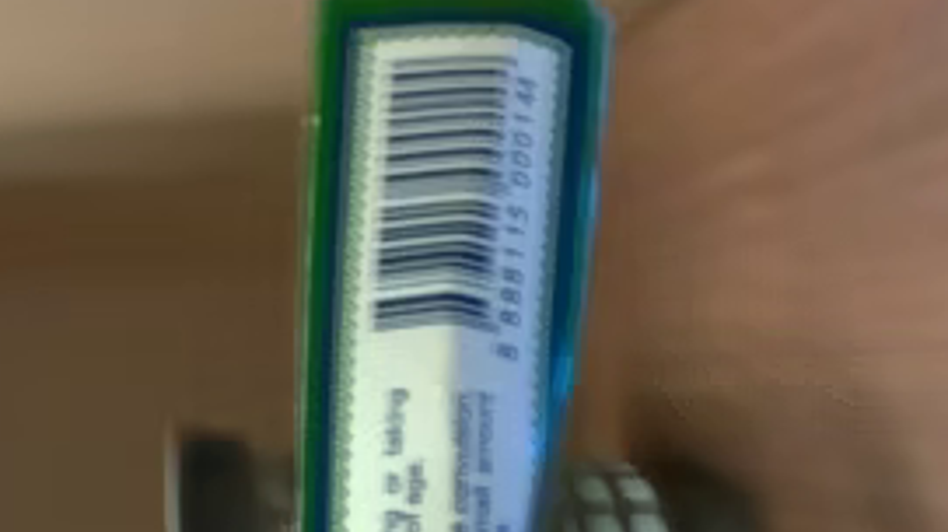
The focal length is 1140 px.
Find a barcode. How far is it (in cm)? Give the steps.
Location: (449, 89)
Opposite edges: (429, 324), (450, 59)
Apparent size = √((450 − 429)² + (324 − 59)²) = 266 px
Real size ≈ 1.8 cm
Depth = focal length × real size / apparent size = 1140 × 1.8 / 266 = 7.7 cm
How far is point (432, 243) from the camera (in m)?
0.077
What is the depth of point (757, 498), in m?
0.545
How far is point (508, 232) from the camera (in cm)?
7.8
